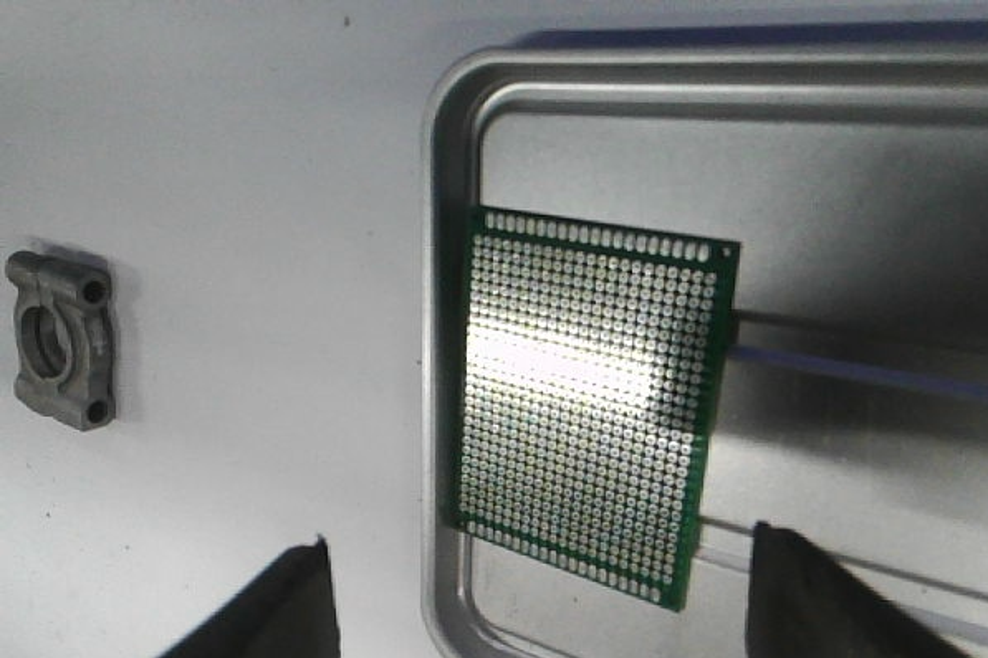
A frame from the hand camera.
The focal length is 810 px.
Is the green circuit board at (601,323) to the gripper's left or to its right? Answer: Right.
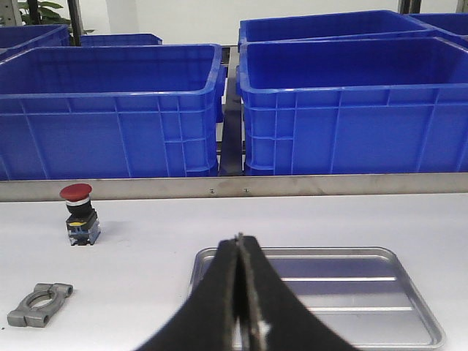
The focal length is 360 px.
Is the silver tray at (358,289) to the gripper's left or to its right? Answer: Right.
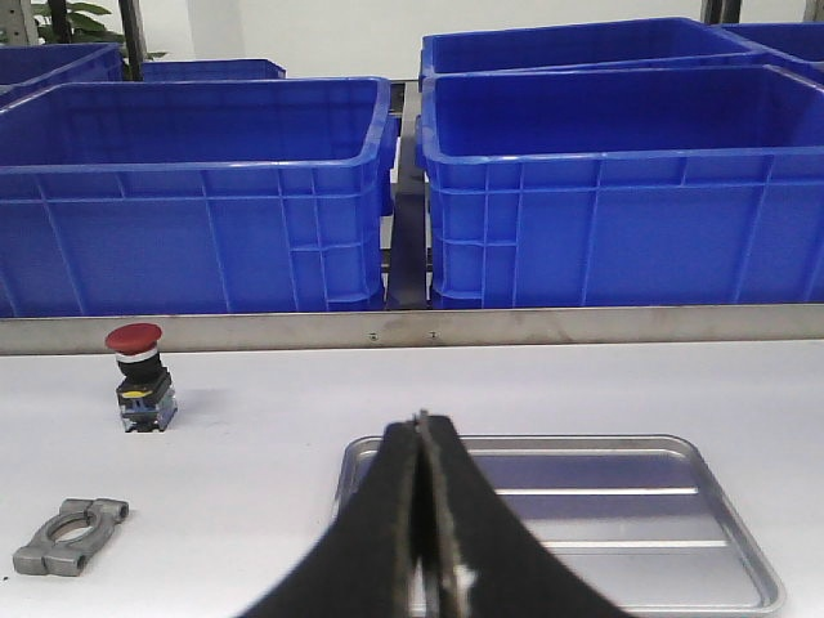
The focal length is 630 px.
Is the silver tray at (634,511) to the gripper's left or to its right? Answer: Right.
